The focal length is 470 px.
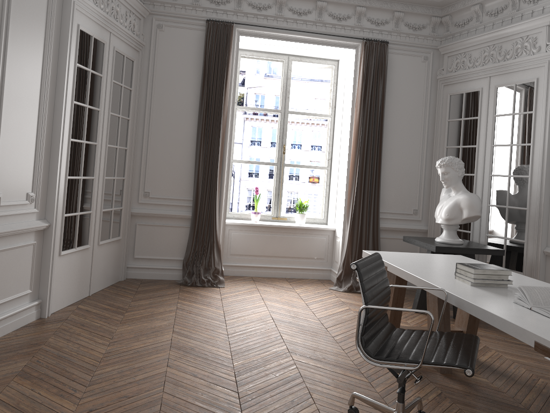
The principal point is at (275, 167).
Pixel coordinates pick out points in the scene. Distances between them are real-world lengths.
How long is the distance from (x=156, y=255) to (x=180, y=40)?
258 cm

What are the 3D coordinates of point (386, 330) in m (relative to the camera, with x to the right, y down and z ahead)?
(0.60, 0.88, 2.57)

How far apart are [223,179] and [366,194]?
1782mm

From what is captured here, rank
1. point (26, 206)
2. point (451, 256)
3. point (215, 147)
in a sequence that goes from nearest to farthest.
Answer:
point (26, 206)
point (451, 256)
point (215, 147)

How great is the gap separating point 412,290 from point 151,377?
3.97 meters

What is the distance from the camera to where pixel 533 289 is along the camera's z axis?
243 cm

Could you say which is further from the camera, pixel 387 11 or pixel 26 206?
pixel 387 11

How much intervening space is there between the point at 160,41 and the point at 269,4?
1405 millimetres

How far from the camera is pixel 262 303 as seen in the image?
4897 millimetres

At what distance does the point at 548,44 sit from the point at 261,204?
5.87 metres

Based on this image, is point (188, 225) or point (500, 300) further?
point (188, 225)

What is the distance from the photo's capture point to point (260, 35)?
5.85 m

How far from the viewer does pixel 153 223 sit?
5640 mm

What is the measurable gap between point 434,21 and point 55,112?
15.4ft

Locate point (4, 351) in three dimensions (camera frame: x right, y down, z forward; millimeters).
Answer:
(-1834, 1240, 3213)

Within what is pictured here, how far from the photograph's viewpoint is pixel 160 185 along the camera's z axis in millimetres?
5659

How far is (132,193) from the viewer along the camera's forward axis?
5511 millimetres

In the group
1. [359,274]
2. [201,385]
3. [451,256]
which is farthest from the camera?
[451,256]

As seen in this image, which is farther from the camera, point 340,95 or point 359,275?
point 340,95

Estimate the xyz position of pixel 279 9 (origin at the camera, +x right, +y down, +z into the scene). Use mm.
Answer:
(56, -1948, 5861)

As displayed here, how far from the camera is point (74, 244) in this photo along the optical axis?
172 inches

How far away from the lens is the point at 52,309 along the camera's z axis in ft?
13.4

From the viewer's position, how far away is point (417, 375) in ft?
10.9
